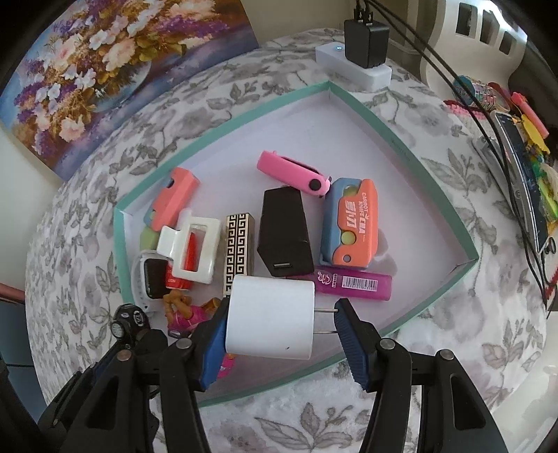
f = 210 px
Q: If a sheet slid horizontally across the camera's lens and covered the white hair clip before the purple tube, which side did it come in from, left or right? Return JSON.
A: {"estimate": "left"}
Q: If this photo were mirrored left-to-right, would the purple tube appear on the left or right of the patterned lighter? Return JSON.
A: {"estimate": "left"}
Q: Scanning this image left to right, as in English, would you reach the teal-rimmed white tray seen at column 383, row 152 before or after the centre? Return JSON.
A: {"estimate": "after"}
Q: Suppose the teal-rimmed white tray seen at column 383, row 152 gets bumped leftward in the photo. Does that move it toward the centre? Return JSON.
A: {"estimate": "yes"}
